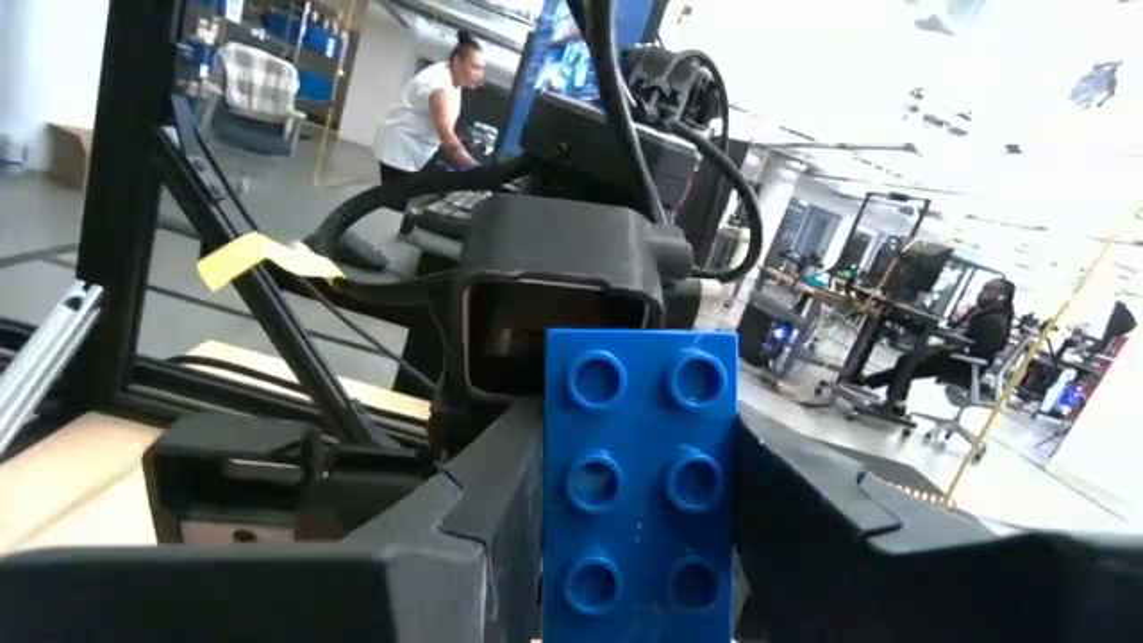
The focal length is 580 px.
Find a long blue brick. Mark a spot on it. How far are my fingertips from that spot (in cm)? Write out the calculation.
Where the fingertips would meet: at (636, 424), depth ≈ 10.9 cm
Long blue brick: at (642, 483), depth ≈ 9.3 cm
Ahead = object depth − fingertip depth = 9.3 − 10.9 = -1.6 cm
Right of the fingertips ≈ -0.1 cm
Down from the fingertips ≈ 0.7 cm
Distance = √(ahead² + right² + down²) = √((-1.6)² + (-0.1)² + 0.7²) = 1.7 cm
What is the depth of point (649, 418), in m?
0.094
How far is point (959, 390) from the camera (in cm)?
457.9
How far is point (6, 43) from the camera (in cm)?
330.2
